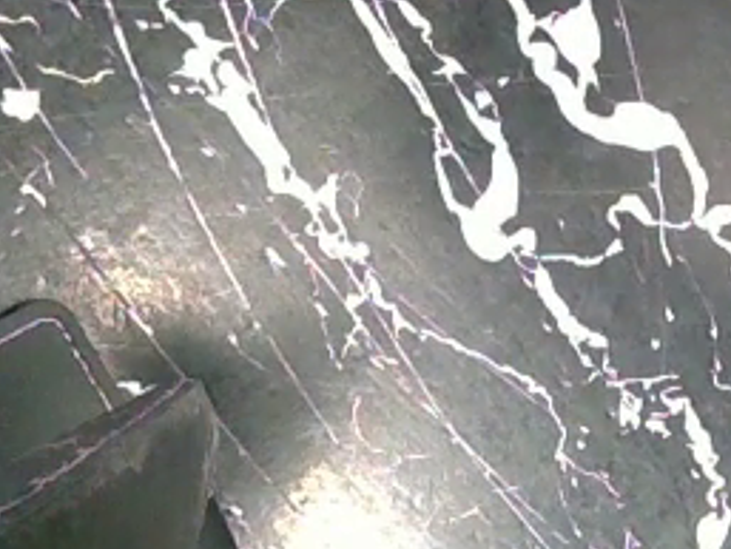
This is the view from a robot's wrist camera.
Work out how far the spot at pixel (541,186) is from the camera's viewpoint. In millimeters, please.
around 258mm
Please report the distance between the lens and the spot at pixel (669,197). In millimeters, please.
around 270mm
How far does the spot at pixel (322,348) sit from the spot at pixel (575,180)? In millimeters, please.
around 73mm
